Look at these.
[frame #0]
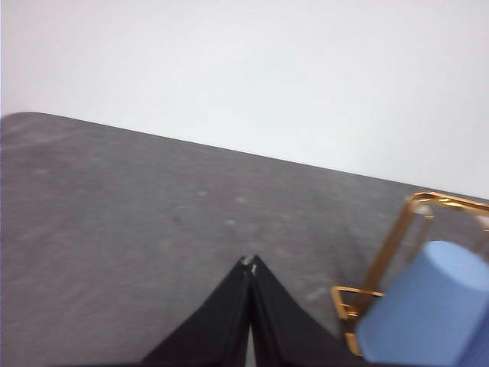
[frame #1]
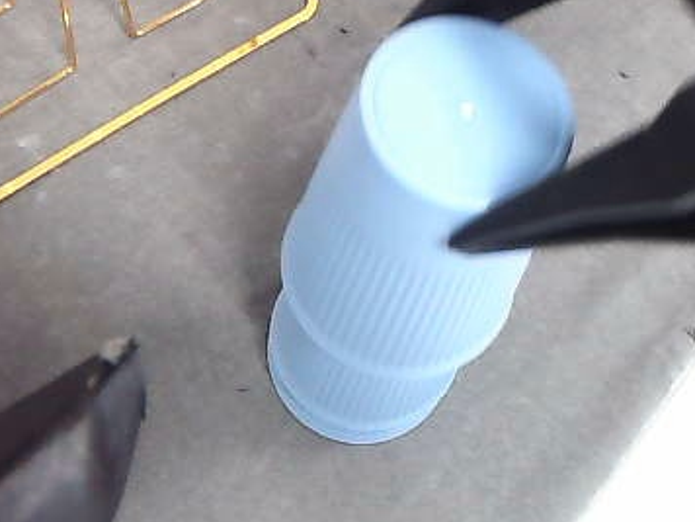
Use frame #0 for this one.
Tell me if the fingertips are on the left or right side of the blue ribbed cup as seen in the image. left
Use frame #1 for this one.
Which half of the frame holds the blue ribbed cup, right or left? right
